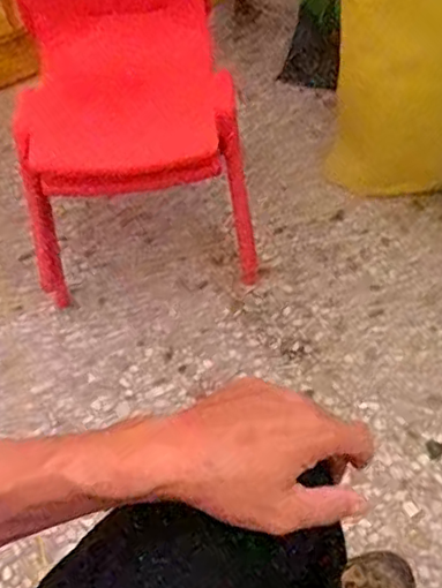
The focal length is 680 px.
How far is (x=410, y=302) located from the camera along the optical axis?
1092mm

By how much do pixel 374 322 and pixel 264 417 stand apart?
698 mm

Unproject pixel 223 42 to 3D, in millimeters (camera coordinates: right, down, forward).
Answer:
(5, -560, 1490)

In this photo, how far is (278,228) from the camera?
1.190 metres

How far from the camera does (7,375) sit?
1.082 metres

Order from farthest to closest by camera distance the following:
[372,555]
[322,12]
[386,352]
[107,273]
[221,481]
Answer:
[322,12] → [107,273] → [386,352] → [372,555] → [221,481]

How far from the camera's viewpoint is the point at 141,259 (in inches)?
47.20

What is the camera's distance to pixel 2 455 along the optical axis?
1.274 ft

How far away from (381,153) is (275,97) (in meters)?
0.299

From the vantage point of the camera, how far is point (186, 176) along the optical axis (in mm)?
948

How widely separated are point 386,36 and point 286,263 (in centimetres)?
40.2

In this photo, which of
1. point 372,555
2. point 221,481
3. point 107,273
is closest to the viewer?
point 221,481

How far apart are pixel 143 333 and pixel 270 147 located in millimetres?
490

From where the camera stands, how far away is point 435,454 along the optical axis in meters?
0.956

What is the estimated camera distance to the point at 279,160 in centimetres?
131.2

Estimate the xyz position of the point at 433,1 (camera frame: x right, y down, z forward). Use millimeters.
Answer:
(313, -431, 980)

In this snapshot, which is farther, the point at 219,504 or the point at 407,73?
the point at 407,73

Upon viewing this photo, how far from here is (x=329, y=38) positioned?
1.355 metres

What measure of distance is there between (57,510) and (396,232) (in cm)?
90.2

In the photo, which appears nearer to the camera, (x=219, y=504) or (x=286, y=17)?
(x=219, y=504)

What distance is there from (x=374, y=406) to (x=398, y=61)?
0.556 metres

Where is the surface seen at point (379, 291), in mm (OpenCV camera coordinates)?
(256, -5, 1106)

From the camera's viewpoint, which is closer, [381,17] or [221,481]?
[221,481]
